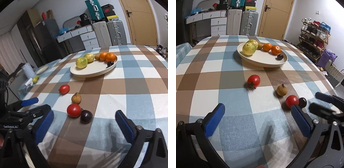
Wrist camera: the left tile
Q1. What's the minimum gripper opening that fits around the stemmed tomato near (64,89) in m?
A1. 0.037 m.

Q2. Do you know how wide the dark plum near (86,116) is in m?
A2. 0.024 m.

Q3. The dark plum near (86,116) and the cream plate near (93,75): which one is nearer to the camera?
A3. The dark plum.

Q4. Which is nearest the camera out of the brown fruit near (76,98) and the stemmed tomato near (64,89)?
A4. The brown fruit.

